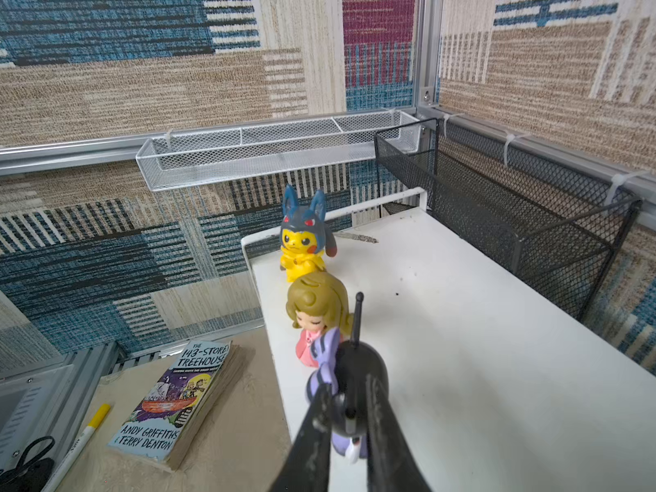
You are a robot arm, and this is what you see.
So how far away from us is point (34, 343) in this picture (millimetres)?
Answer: 629 millimetres.
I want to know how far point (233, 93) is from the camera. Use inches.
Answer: 18.9 inches.
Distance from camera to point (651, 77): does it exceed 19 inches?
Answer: Nope.
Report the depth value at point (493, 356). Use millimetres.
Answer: 166 millimetres.
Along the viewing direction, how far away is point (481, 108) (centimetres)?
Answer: 41.1 centimetres.
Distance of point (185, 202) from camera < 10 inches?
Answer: Nope.
